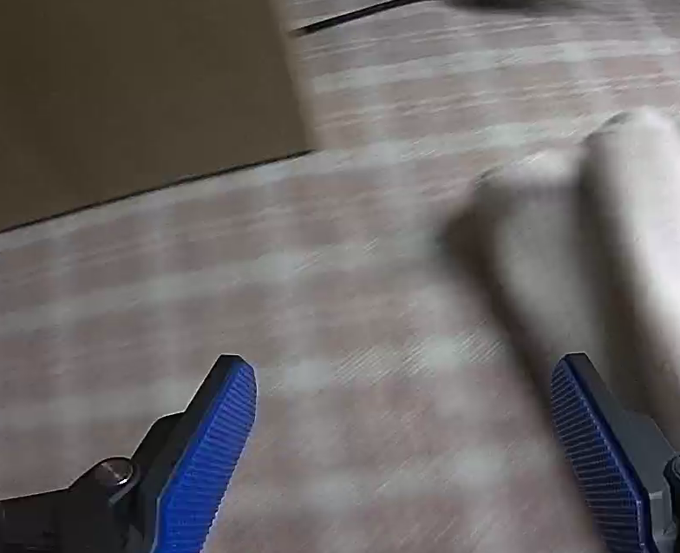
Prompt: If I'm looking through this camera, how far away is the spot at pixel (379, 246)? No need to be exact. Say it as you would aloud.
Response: twenty-three centimetres

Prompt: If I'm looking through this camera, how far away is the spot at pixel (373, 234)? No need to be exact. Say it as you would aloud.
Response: twenty-three centimetres

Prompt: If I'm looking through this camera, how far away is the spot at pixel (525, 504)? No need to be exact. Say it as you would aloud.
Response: eighteen centimetres

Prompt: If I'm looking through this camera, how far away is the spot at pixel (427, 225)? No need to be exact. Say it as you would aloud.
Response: twenty-three centimetres

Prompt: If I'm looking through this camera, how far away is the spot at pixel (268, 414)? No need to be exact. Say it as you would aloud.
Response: twenty-one centimetres

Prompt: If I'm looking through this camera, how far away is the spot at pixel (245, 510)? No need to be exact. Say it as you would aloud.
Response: twenty centimetres

